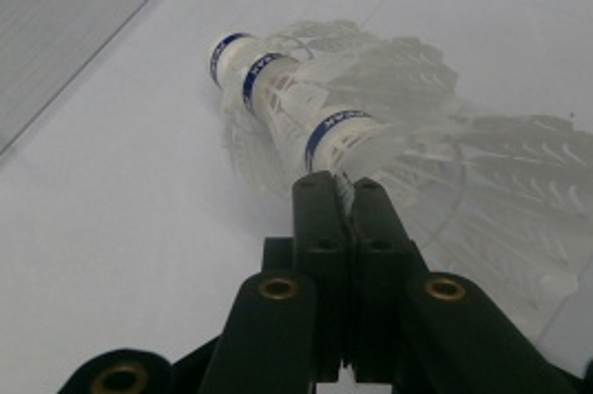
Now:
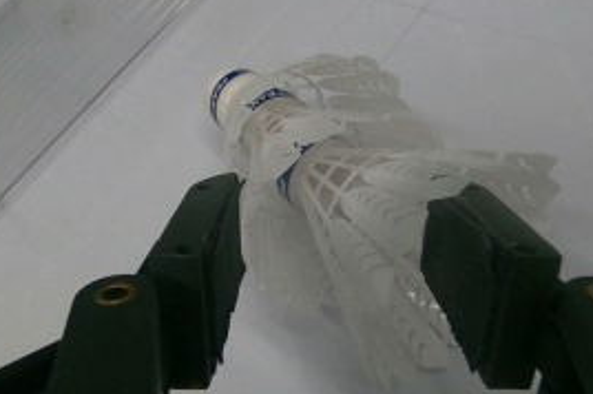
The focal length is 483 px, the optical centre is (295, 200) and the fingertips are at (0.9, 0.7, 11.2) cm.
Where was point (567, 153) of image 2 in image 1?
[529, 100]
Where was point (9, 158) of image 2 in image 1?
[17, 106]
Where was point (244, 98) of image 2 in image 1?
[242, 64]
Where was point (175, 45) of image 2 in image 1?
[174, 2]
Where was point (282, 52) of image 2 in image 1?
[275, 11]
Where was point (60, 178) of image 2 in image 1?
[67, 125]
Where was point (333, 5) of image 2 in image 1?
out of view
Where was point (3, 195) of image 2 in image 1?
[13, 141]
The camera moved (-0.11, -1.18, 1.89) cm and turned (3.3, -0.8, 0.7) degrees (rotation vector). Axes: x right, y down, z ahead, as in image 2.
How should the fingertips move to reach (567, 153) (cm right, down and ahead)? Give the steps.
In image 1: (529, 100)
Lens distortion: small
Corrected for the turn = (529, 100) rotated by (-3.3, 0.8, -0.7) degrees = (534, 125)
Shift in x = 534 - 567 = -33 px
Pixels from centre = 534 - 295 = 239 px
Depth = (focal length * move right - pixels from centre * move ahead) / shift = (483 * (-0.11) - 239 * 1.89) / (-33) = (-53.13 - 451.71) / (-33) = -504.84 / (-33) = 15.3 cm
Right of the camera = (x - centre x) * depth / focal length = (567 - 295) * 15.3 / 483 = 8.6 cm
Down from the camera = (y - centre y) * depth / focal length = (153 - 200) * 15.3 / 483 = -1.5 cm
Offset = (right, down, depth) - fingertips = (8.6, -1.5, 15.3) - (0.9, 0.7, 11.2) = (7.7, -2.2, 4.1) cm
Is that point where the fingertips would close? no
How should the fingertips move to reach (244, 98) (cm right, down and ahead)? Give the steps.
In image 1: (242, 64)
Lens distortion: small
Corrected for the turn = (242, 64) rotated by (-3.3, 0.8, -0.7) degrees = (248, 94)
Shift in x = 248 - 244 = 4 px, too small to triangulate
Estimated depth ~ 16.7 cm
Right of the camera = (x - centre x) * depth / focal length = (244 - 295) * 16.7 / 483 = -1.8 cm
Down from the camera = (y - centre y) * depth / focal length = (98 - 200) * 16.7 / 483 = -3.5 cm
Offset = (right, down, depth) - fingertips = (-1.8, -3.5, 16.7) - (0.9, 0.7, 11.2) = (-2.7, -4.2, 5.5) cm
Is that point where the fingertips would close? no
